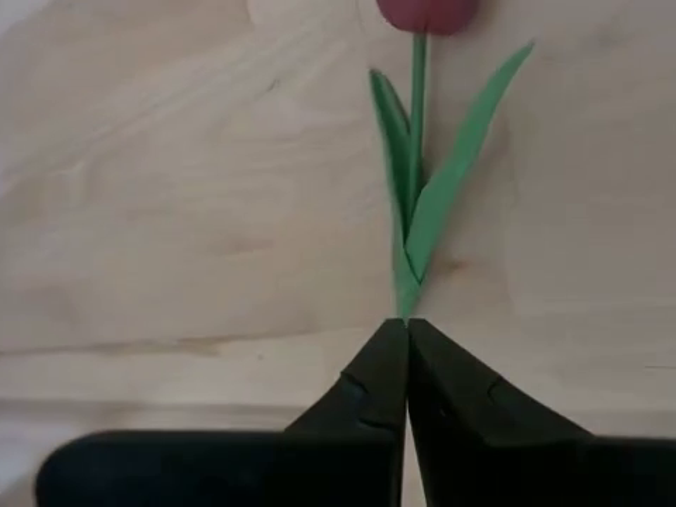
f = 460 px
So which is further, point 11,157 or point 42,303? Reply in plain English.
Comparing point 42,303 and point 11,157, the more distant object is point 42,303.
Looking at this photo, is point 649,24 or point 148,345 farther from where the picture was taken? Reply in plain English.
Comparing point 649,24 with point 148,345, the object at greater depth is point 148,345.
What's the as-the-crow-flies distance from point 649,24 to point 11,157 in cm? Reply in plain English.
The vector from point 649,24 to point 11,157 has a length of 33.6 cm.
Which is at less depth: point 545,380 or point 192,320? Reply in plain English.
Between point 545,380 and point 192,320, the one more in the foreground is point 545,380.
